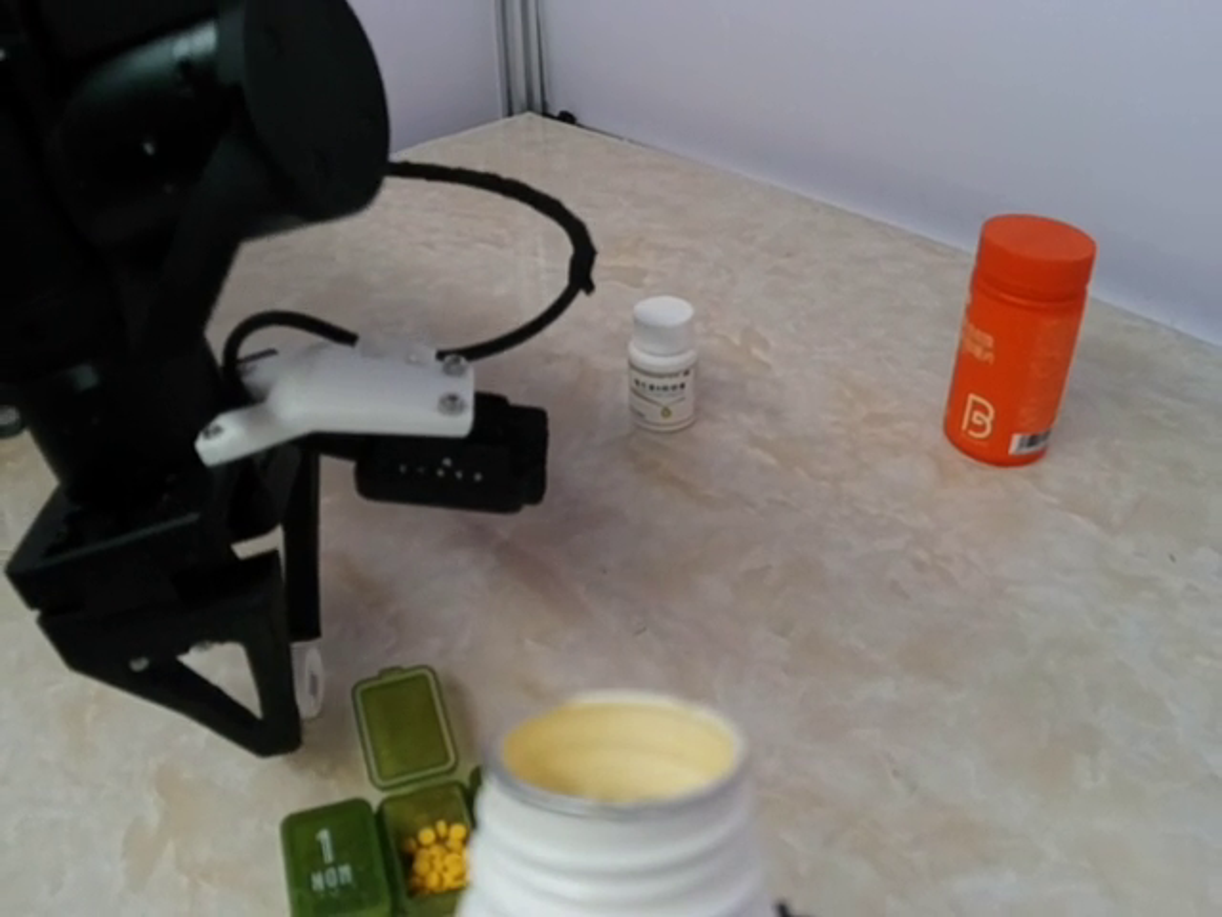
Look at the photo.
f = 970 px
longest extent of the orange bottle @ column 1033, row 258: 114 millimetres.
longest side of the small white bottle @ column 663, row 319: 64 millimetres.
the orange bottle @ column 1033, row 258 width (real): 51 millimetres.
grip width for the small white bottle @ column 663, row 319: 31 millimetres.
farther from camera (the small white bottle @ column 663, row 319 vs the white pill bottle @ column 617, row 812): The small white bottle.
